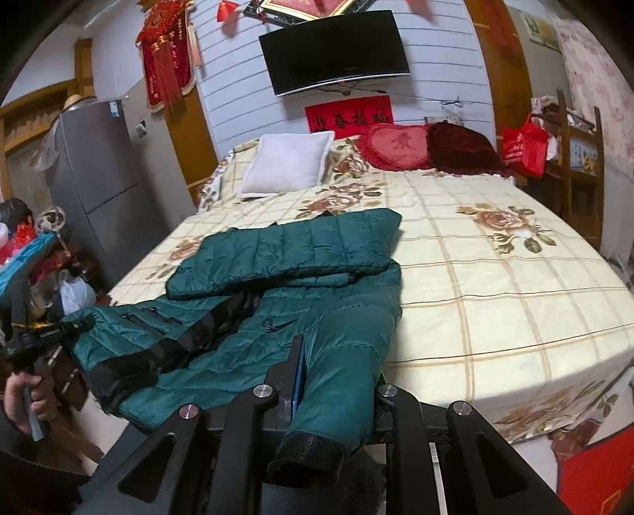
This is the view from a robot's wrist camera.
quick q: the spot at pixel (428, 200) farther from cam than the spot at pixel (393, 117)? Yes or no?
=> No
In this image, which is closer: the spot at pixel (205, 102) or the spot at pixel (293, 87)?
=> The spot at pixel (293, 87)
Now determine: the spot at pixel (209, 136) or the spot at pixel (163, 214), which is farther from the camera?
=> The spot at pixel (163, 214)
